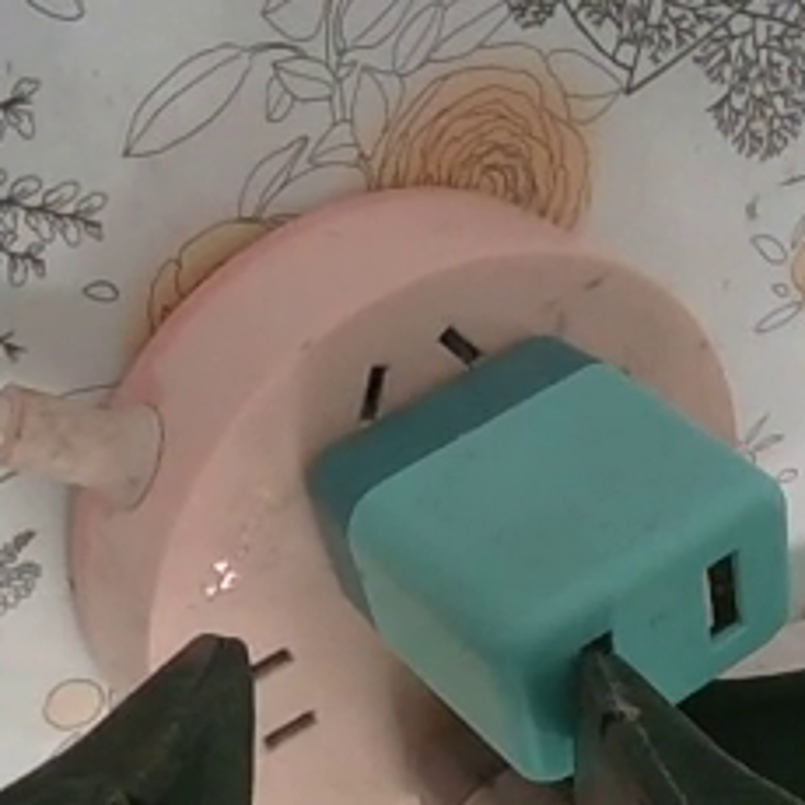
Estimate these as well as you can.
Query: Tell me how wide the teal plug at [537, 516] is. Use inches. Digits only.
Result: 1.8
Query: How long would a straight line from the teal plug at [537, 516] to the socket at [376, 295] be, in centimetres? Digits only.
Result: 3.6
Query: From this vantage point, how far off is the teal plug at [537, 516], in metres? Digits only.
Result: 0.154
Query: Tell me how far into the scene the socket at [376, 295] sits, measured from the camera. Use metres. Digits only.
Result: 0.170
